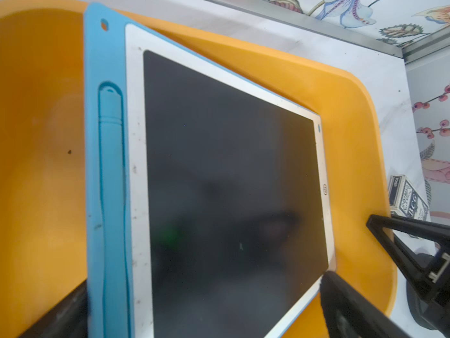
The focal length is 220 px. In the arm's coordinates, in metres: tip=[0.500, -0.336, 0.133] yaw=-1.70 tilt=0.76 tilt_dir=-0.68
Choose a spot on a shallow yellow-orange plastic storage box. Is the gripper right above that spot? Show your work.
Shallow yellow-orange plastic storage box: pixel (34, 224)
Spot straight below the gripper: (194, 268)
Gap right in the image ≈ -0.092 m
Gap up in the image ≈ 0.018 m
Image right, in the arm's axes = (cos(yaw), sin(yaw)) = (cos(-1.70), sin(-1.70)) = (-0.129, -0.992)
Image up, in the arm's axes = (-sin(yaw), cos(yaw)) = (0.992, -0.129)
Move = gap right × image right + gap up × image up = -0.092 × (-0.129, -0.992) + 0.018 × (0.992, -0.129) = (0.030, 0.089) m
New position = tip + move = (0.500, -0.336) + (0.030, 0.089) = (0.530, -0.247) m
Length of the move = √(0.030² + 0.089²) = 0.094 m
Lined up (within 0.02 m)? 0.094 ≥ 0.02, so no
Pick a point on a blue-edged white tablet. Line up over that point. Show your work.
Blue-edged white tablet: pixel (210, 238)
Spot straight below the gripper: (194, 268)
Gap right in the image ≈ 0.012 m
Gap up in the image ≈ 0.013 m
Image right, in the arm's axes = (cos(yaw), sin(yaw)) = (cos(-1.70), sin(-1.70)) = (-0.129, -0.992)
Image up, in the arm's axes = (-sin(yaw), cos(yaw)) = (0.992, -0.129)
Move = gap right × image right + gap up × image up = 0.012 × (-0.129, -0.992) + 0.013 × (0.992, -0.129) = (0.011, -0.014) m
New position = tip + move = (0.500, -0.336) + (0.011, -0.014) = (0.511, -0.350) m
Length of the move = √(0.011² + (-0.014)²) = 0.018 m
Lined up already (within 0.02 m)? 0.018 < 0.02, so yes
